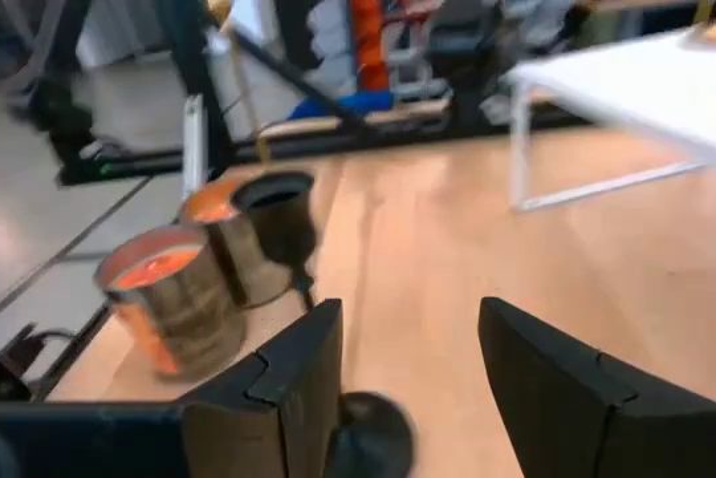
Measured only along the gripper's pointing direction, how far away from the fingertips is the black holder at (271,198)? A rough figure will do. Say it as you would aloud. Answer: Six centimetres
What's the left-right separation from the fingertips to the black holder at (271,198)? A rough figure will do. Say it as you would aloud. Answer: Left five centimetres
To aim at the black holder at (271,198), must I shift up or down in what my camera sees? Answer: Up
